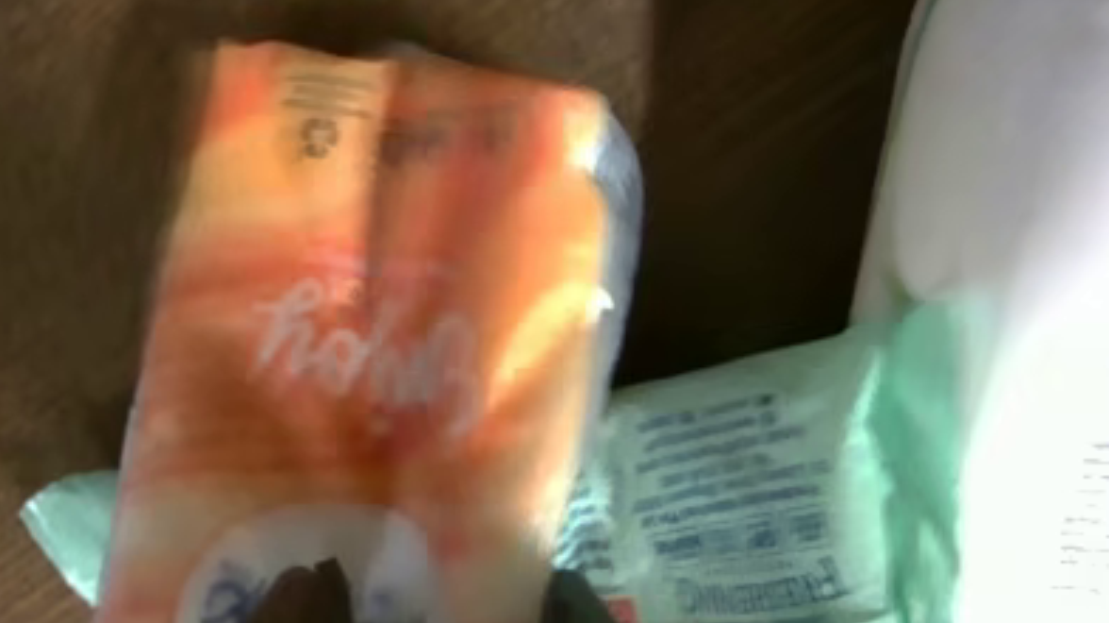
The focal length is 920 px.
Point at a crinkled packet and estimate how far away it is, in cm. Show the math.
Location: (391, 290)
Edge pixels: (146, 357), (577, 451)
Size in the image = √((577 - 146)² + (451 - 357)²) = 441 px
Physical size ≈ 4.8 cm
Distance from the camera = focal length · physical size / size in the image = 920 · 4.8 / 441 = 10.0 cm
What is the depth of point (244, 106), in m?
0.10
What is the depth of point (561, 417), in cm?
9.3
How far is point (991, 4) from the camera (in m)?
0.10
